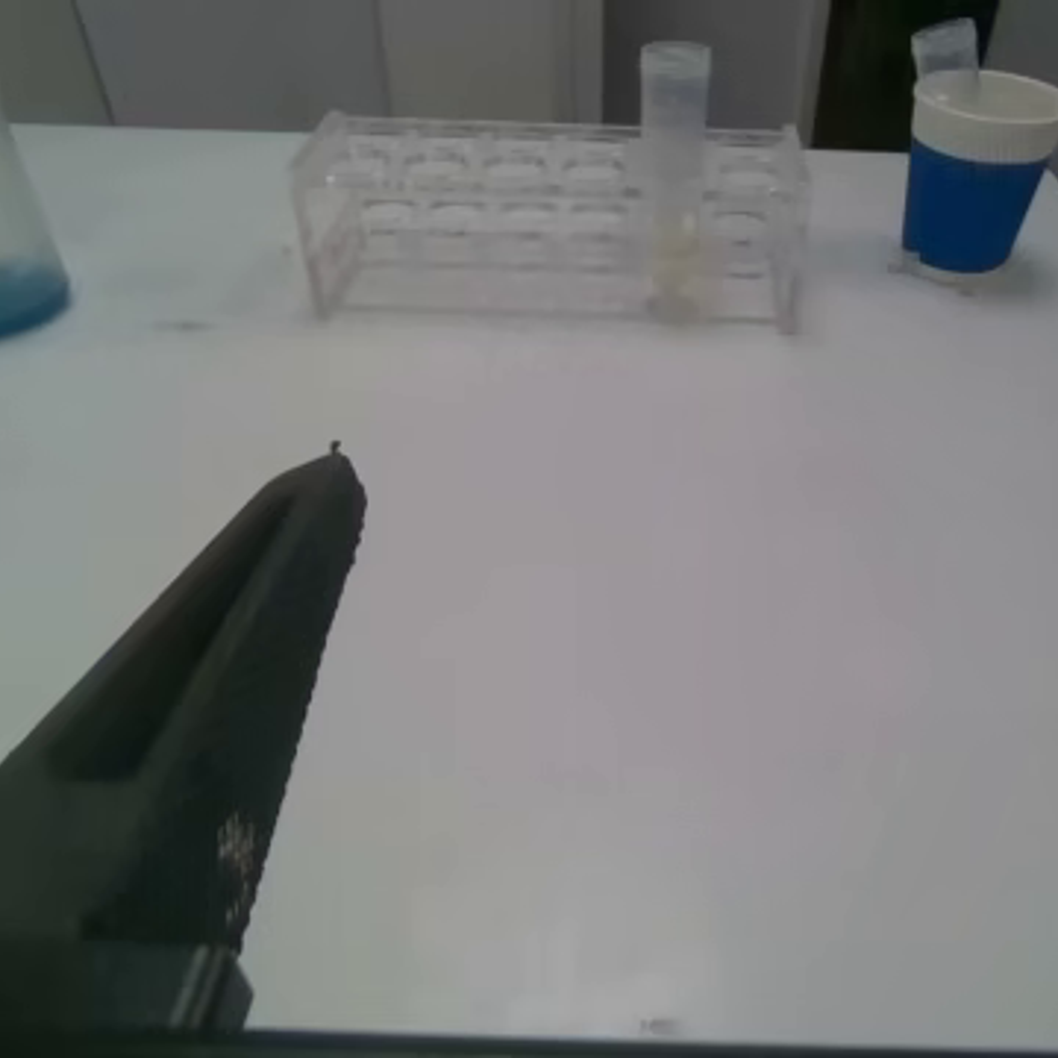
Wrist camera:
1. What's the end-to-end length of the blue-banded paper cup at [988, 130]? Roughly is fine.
4 inches.
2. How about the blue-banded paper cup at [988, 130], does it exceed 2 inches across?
Yes.
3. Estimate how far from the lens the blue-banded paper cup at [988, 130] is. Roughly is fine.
18 inches.
